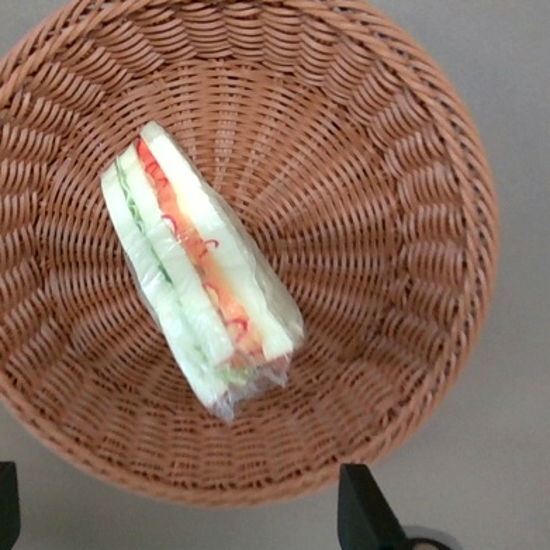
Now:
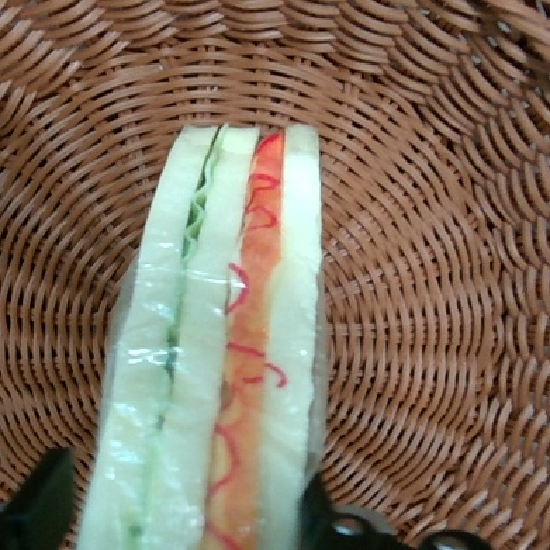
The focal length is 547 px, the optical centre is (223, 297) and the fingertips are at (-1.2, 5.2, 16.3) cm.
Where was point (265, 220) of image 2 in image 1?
[162, 183]
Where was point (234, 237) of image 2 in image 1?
[154, 203]
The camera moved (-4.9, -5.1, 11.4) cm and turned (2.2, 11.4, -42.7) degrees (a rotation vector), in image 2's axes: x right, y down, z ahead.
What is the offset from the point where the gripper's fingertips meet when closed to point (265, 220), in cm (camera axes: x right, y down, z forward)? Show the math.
Same point in image 1: (162, 183)
Lens distortion: small
Without the rotation = (162, 183) rotated by (-2.2, -11.4, 42.7) degrees = (149, 150)
Shift in x = 149 - 265 = -116 px
Pixels from centre = 149 - 223 = -74 px
Depth = (focal length * move right - pixels from centre * move ahead) / shift = (547 * (-4.9) - (-74) * 11.4) / (-116) = (-2680.3 - (-843.6)) / (-116) = -1836.7 / (-116) = 15.8 cm
Right of the camera = (x - centre x) * depth / focal length = (265 - 223) * 15.8 / 547 = 1.2 cm
Down from the camera = (y - centre y) * depth / focal length = (220 - 297) * 15.8 / 547 = -2.2 cm
Offset = (right, down, depth) - fingertips = (1.2, -2.2, 15.8) - (-1.2, 5.2, 16.3) = (2.4, -7.4, -0.5) cm
If I closed now, would that point be between the fingertips? no
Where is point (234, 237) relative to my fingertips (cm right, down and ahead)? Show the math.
Same point in image 1: (154, 203)
Lens distortion: small
Without the rotation = (154, 203) rotated by (-2.2, -11.4, 42.7) degrees = (129, 158)
Shift in x = 129 - 234 = -105 px
Pixels from centre = 129 - 223 = -94 px
Depth = (focal length * move right - pixels from centre * move ahead) / shift = (547 * (-4.9) - (-94) * 11.4) / (-105) = (-2680.3 - (-1071.6)) / (-105) = -1608.7 / (-105) = 15.3 cm
Right of the camera = (x - centre x) * depth / focal length = (234 - 223) * 15.3 / 547 = 0.3 cm
Down from the camera = (y - centre y) * depth / focal length = (237 - 297) * 15.3 / 547 = -1.7 cm
Offset = (right, down, depth) - fingertips = (0.3, -1.7, 15.3) - (-1.2, 5.2, 16.3) = (1.5, -6.9, -1.0) cm
If I closed now, would that point be between the fingertips? no
